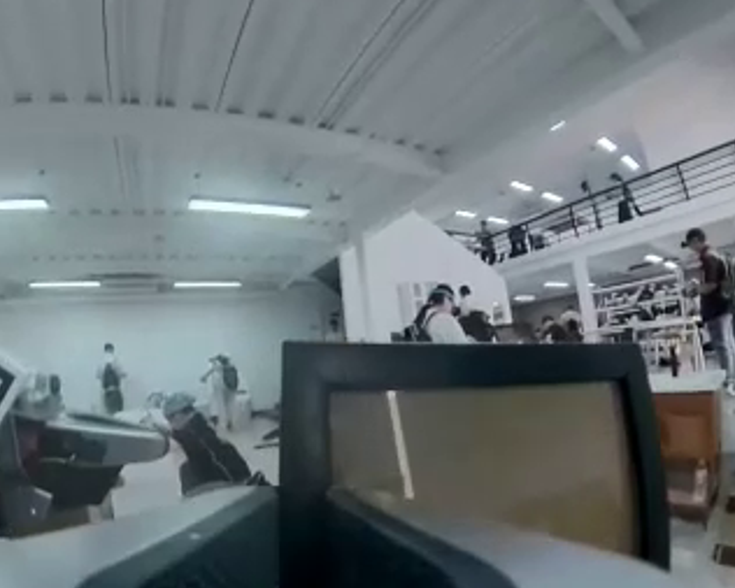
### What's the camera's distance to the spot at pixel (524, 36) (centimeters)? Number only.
194.1

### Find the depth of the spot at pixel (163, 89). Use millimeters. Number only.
1851

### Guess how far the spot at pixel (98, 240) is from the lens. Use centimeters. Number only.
365.6

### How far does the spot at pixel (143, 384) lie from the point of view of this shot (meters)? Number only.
4.445

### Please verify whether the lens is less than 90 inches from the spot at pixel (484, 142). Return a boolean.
false

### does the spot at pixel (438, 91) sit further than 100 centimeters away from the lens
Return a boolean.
true

